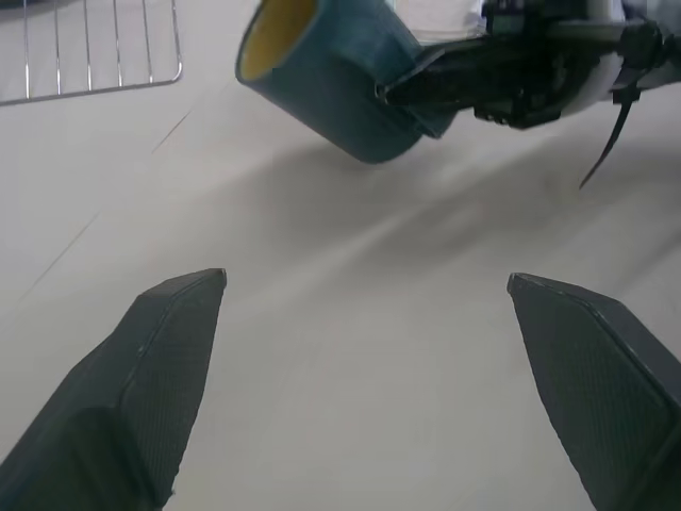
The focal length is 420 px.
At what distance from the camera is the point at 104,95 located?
0.34m

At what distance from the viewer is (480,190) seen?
0.970 ft

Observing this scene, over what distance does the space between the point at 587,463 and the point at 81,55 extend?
448mm

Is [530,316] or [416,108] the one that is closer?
[530,316]

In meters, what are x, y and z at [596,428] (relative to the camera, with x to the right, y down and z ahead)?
(0.044, 0.029, 0.071)

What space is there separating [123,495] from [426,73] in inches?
7.85

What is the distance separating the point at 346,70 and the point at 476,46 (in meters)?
0.06

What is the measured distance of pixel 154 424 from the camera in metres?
0.07

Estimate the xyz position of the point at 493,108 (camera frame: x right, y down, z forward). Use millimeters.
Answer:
(79, -78, 217)

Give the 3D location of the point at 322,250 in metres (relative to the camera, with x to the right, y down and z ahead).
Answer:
(-0.012, -0.004, 0.270)

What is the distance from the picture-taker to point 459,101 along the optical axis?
208 millimetres

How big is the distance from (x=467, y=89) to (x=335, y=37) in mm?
69

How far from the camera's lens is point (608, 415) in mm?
68

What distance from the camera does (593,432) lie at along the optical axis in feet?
0.24

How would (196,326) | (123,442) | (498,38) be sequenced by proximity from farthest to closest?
(498,38) > (196,326) > (123,442)

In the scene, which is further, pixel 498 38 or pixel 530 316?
pixel 498 38

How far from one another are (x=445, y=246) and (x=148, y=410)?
235 millimetres

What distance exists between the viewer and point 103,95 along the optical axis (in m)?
0.34

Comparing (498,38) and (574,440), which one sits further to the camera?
(498,38)

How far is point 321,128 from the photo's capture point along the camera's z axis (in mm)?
237

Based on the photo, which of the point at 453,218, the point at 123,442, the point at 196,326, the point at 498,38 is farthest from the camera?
the point at 453,218

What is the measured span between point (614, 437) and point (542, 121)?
7.52 inches

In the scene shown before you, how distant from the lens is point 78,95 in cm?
34.3
